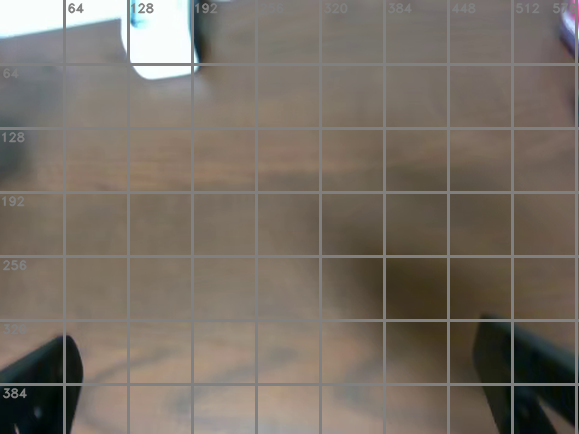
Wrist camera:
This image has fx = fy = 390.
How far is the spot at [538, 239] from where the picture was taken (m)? 0.351 meters
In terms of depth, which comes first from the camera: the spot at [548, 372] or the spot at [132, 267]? the spot at [548, 372]
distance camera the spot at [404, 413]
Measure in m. 0.299 meters
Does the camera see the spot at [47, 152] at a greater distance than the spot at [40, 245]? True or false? true
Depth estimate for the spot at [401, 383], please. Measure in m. 0.309 meters
